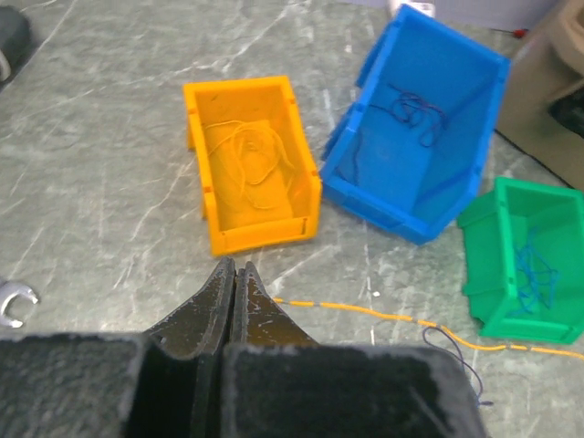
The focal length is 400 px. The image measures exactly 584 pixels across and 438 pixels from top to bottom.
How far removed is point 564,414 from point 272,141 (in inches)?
19.01

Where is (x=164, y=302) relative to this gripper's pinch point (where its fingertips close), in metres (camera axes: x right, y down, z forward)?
(-0.117, 0.071, 0.263)

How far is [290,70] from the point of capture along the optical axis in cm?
55.0

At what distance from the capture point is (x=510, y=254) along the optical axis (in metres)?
0.45

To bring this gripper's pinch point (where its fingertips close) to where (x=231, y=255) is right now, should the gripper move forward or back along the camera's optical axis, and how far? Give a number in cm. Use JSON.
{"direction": "forward", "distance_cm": 29.9}

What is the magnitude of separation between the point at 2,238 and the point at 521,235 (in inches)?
25.13

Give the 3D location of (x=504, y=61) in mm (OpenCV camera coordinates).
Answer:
(255, -190, 498)

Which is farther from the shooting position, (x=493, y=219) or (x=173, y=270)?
(x=493, y=219)

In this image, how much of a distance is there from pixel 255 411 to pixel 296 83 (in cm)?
55.4

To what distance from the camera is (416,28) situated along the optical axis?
1.630 ft

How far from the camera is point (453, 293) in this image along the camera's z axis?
1.669 feet

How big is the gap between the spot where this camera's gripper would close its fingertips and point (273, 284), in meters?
0.31

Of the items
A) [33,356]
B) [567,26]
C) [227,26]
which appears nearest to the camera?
[33,356]

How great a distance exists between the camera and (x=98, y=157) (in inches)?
17.28

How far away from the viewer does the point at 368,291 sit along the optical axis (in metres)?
0.48

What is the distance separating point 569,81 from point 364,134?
0.24 metres

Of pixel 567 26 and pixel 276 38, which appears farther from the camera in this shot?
pixel 276 38

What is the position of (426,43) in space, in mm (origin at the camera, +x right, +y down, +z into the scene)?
(167, -220, 508)

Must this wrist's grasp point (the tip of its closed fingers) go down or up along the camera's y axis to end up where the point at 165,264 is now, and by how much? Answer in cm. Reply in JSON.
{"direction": "down", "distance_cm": 3.1}

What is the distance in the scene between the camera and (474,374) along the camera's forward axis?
482mm

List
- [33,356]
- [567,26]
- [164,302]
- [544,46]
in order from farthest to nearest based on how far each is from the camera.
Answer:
1. [544,46]
2. [567,26]
3. [164,302]
4. [33,356]

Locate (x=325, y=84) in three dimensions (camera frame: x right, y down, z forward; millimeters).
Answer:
(45, -189, 559)

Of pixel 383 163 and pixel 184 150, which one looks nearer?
pixel 184 150

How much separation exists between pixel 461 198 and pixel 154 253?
33.3cm

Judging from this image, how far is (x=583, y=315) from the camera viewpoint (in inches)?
18.70

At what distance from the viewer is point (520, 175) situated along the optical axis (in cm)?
60.0

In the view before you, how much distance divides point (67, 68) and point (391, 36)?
0.39 m
